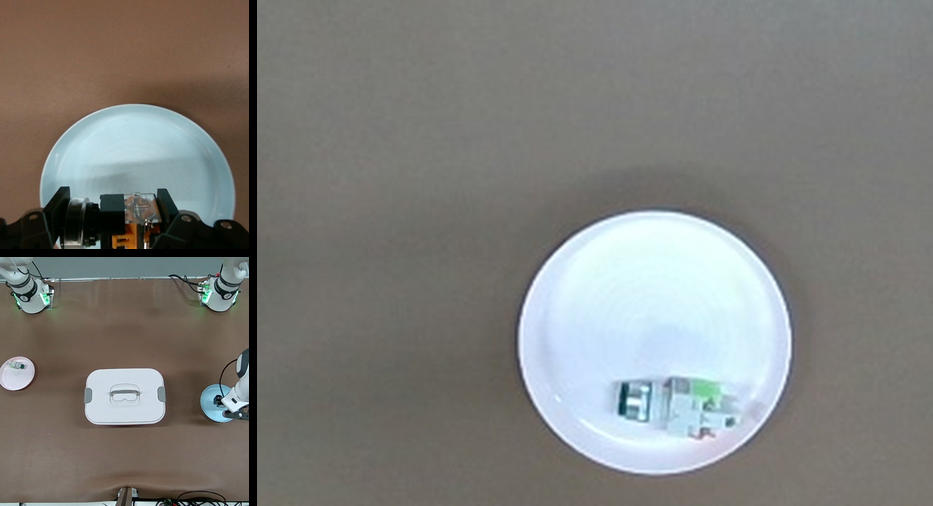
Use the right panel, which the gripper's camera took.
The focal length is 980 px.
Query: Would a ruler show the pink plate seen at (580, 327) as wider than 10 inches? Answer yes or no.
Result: No.
